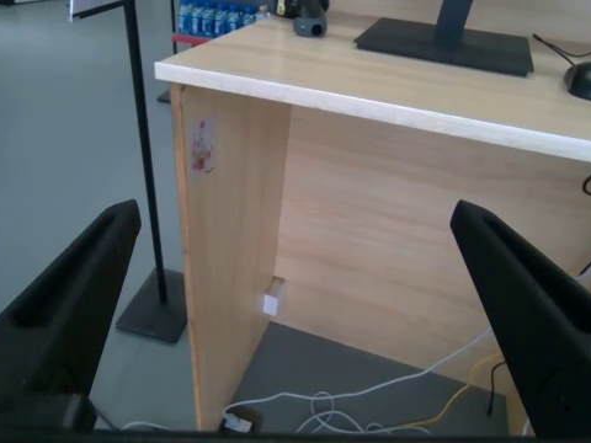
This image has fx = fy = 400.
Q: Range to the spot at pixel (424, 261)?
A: Around 39.2 inches
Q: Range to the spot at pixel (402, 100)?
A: Around 15.9 inches
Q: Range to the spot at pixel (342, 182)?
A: Around 36.9 inches
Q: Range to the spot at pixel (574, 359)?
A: Around 3.2 inches
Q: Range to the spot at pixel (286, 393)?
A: Around 43.2 inches
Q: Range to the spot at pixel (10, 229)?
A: Around 65.4 inches
